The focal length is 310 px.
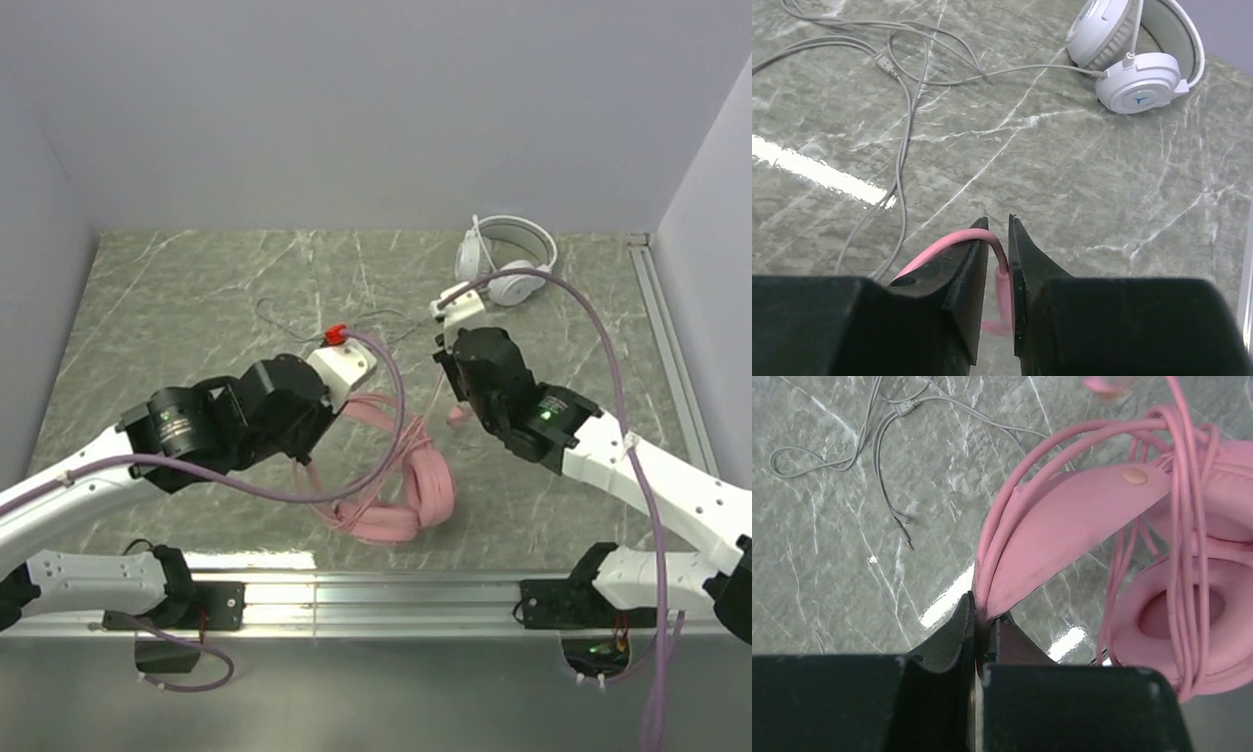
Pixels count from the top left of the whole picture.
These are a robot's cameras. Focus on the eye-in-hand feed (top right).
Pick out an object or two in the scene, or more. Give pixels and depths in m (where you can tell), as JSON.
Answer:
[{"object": "white-and-grey over-ear headset", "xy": [1140, 83], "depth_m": 0.353}, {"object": "thin grey cable", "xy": [908, 118]}]

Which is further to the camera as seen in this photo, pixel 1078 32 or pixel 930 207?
pixel 1078 32

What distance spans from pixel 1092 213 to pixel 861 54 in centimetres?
33.9

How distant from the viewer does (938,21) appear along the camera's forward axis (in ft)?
1.280

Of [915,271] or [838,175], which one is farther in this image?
[838,175]

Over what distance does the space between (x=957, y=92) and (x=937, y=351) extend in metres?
0.348

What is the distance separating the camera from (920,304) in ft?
0.171

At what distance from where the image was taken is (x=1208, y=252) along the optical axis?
0.433 metres

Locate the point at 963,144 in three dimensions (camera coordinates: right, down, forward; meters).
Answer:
(-0.054, -0.049, 0.365)

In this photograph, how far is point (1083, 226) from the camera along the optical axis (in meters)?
0.386

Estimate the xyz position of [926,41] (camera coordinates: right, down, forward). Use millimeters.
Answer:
(-102, -180, 380)

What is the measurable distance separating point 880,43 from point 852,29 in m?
0.034

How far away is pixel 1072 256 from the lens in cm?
37.4

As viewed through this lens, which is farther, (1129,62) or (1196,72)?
(1196,72)

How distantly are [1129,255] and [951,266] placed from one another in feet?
1.176

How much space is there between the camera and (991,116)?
0.383 m

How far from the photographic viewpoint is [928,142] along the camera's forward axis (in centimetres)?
35.4

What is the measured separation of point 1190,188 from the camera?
447 millimetres
